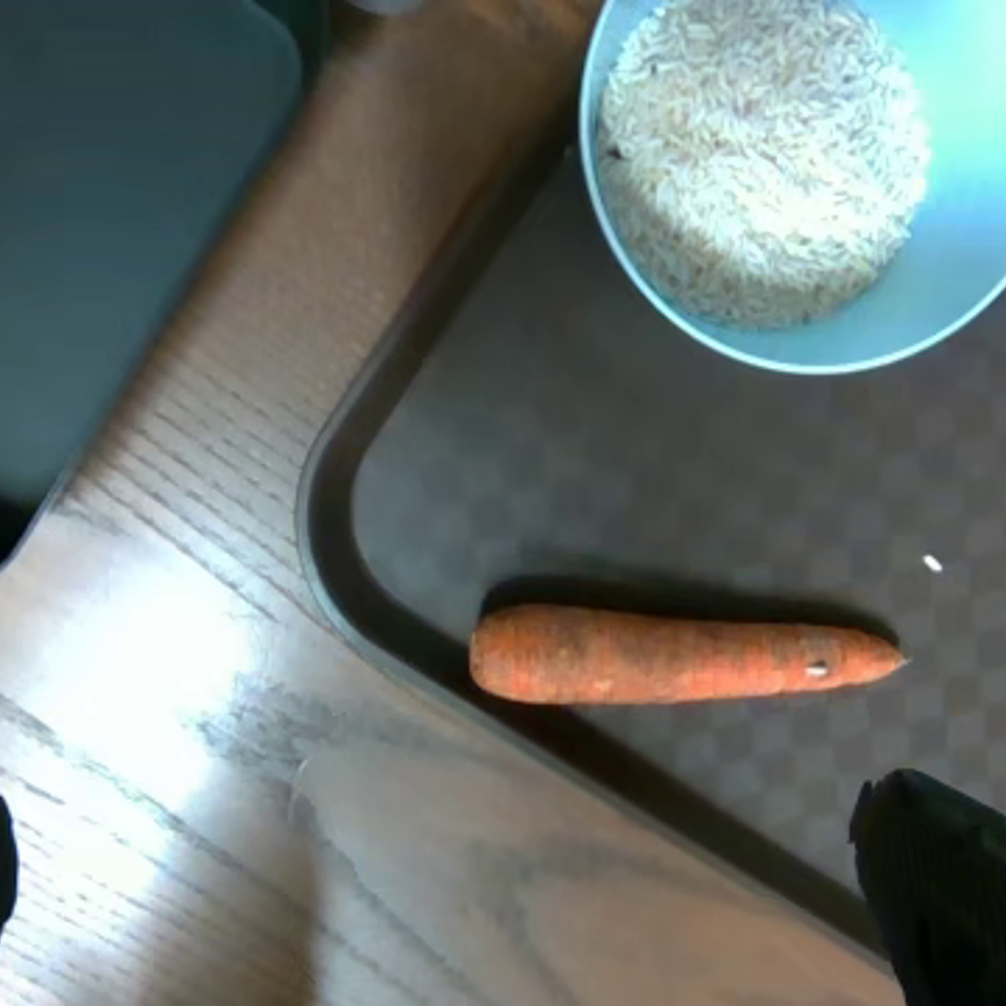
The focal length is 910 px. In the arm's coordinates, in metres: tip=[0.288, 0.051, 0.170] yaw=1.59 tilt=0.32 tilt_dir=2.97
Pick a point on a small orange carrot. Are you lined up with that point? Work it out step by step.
Small orange carrot: at (554, 655)
Where the gripper would land: (388, 532)
Offset right in the picture ≈ 0.045 m
Offset up in the picture ≈ -0.030 m
Picture right, in the arm's axes = (cos(yaw), sin(yaw)) = (cos(1.59), sin(1.59)) = (-0.019, 1.000)
Picture up, in the arm's axes = (-sin(yaw), cos(yaw)) = (-1.000, -0.019)
Move = offset right × picture right + offset up × picture up = 0.045 × (-0.019, 1.000) + (-0.030) × (-1.000, -0.019) = (0.029, 0.046) m
Target = tip + move = (0.288, 0.051) + (0.029, 0.046) = (0.317, 0.097) m
Length of the move = √(0.029² + 0.046²) = 0.054 m
Lined up (within 0.02 m)? 0.054 ≥ 0.02, so no
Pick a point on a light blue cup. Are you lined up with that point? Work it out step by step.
Light blue cup: at (990, 51)
Where the gripper would land: (388, 532)
Offset right in the picture ≈ 0.148 m
Offset up in the picture ≈ 0.128 m
Picture right, in the arm's axes = (cos(yaw), sin(yaw)) = (cos(1.59), sin(1.59)) = (-0.019, 1.000)
Picture up, in the arm's axes = (-sin(yaw), cos(yaw)) = (-1.000, -0.019)
Move = offset right × picture right + offset up × picture up = 0.148 × (-0.019, 1.000) + 0.128 × (-1.000, -0.019) = (-0.131, 0.146) m
Target = tip + move = (0.288, 0.051) + (-0.131, 0.146) = (0.157, 0.197) m
Length of the move = √((-0.131)² + 0.146²) = 0.196 m
Lined up (within 0.02 m)? 0.196 ≥ 0.02, so no
